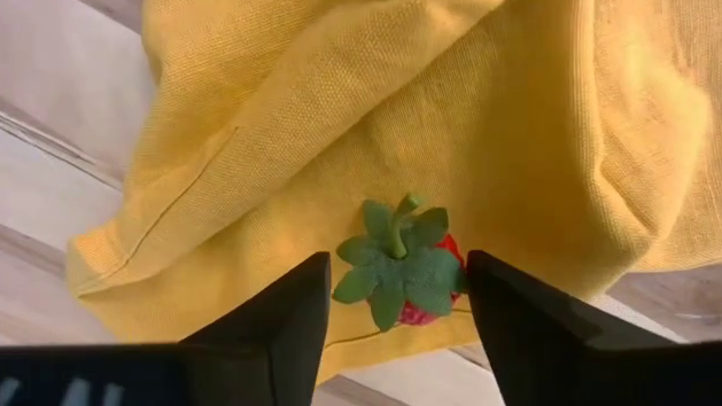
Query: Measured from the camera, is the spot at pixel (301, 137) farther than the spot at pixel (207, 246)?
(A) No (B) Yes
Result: A
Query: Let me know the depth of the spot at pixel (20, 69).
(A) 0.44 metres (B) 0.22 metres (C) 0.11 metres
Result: C
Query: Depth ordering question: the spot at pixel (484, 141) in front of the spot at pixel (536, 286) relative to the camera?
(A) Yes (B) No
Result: B
